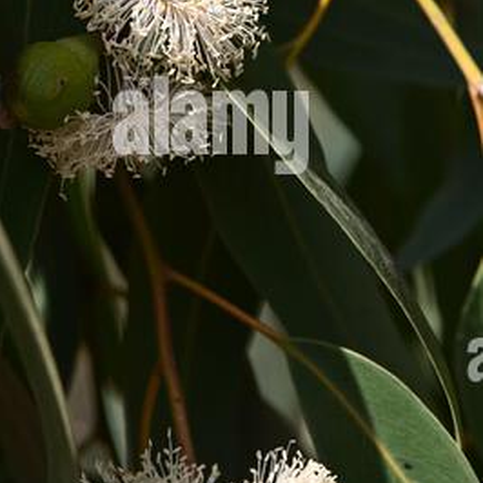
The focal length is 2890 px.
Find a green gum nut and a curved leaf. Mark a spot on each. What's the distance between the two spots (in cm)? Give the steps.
Green gum nut: at (53, 80), depth ~ 44.1 cm
Curved leaf: at (345, 226), depth ~ 45.6 cm
Offset across the image ~ 5.1 cm
Depth offset = 45.6 - 44.1 = 1.5 cm
Total distance = sqrt(offset across the image**2 + depth offset**2) = sqrt(5.1**2 + 1.5**2) = 5.3 cm
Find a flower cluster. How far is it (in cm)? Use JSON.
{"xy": [155, 22], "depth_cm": 45.3}
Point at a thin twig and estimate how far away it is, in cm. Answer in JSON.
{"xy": [158, 316], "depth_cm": 48.2}
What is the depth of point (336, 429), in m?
0.481
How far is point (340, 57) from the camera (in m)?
0.538
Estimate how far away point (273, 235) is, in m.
0.504
